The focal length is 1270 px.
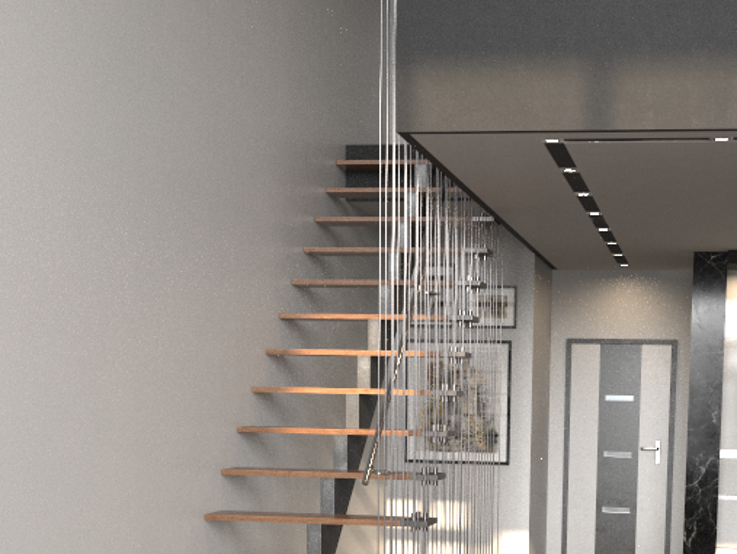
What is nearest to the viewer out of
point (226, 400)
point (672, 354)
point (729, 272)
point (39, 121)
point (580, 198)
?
point (39, 121)

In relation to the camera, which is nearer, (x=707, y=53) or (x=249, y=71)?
(x=707, y=53)

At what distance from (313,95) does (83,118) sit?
3.21m

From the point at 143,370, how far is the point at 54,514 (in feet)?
3.36

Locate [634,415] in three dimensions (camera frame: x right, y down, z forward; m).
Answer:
(2.33, 1.17, 11.07)

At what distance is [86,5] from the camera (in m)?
5.71

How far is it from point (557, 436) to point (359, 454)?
4.40 meters

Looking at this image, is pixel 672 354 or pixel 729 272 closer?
pixel 729 272

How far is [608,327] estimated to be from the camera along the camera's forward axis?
36.8 ft

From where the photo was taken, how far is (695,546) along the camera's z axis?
31.2ft

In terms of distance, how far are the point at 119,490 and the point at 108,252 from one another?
103 cm

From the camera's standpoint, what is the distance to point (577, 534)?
36.4 feet

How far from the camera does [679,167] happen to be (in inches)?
251

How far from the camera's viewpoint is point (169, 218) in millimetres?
6404

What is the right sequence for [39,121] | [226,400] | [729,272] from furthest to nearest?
[729,272]
[226,400]
[39,121]

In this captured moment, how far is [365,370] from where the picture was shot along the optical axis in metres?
7.48

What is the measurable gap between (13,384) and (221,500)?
2149 millimetres

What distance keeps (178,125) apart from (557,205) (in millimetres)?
2339

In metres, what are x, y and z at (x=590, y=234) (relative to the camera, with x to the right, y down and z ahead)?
(1.54, -0.30, 8.97)

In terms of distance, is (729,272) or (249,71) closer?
(249,71)

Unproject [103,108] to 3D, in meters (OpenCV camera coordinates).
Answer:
(-1.10, -0.67, 5.81)

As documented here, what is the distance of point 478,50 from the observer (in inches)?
226

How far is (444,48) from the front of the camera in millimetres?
5792
